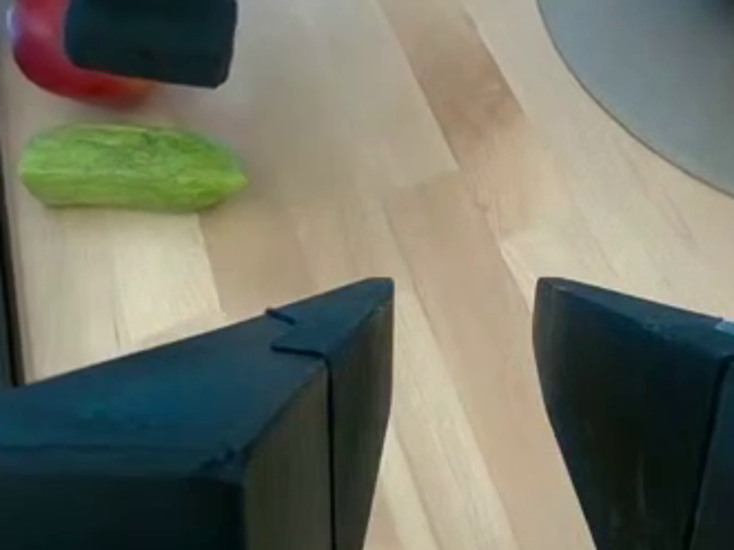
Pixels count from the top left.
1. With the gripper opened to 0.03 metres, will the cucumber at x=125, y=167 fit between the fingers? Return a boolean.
false
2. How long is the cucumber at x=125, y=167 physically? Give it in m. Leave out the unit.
0.121
